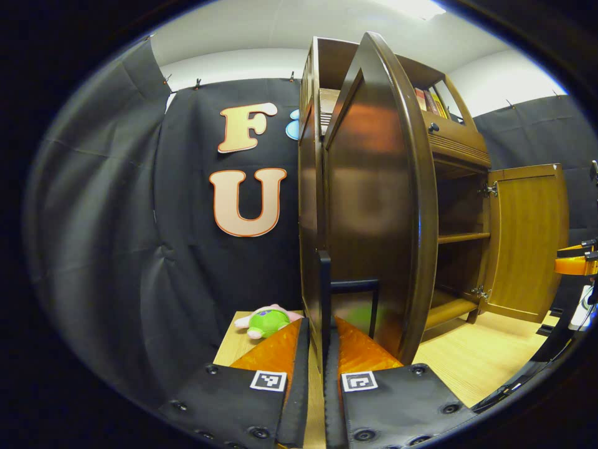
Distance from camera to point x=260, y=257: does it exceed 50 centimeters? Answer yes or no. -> yes
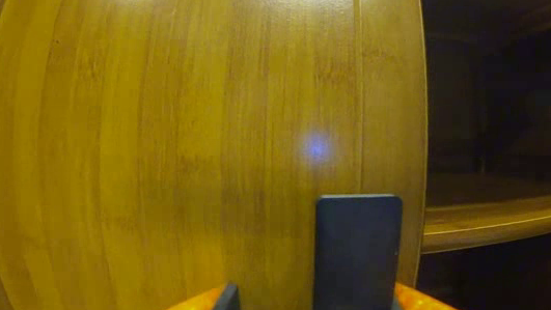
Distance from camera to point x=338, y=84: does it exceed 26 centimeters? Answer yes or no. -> no
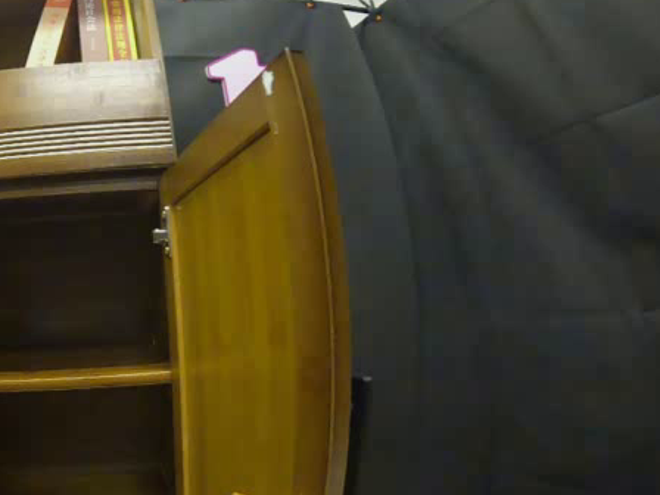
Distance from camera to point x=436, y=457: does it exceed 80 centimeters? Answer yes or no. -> yes
